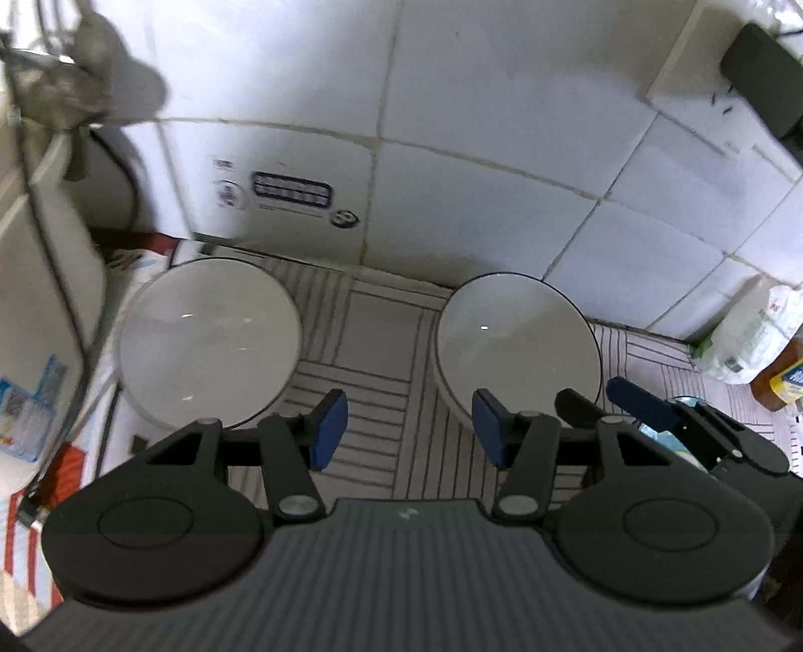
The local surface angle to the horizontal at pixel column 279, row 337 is 44 deg.
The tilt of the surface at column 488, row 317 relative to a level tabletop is 48 deg.
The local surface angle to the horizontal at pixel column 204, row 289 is 38 deg.
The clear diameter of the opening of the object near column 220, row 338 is 10.4 centimetres.
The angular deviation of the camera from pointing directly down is 29 deg.
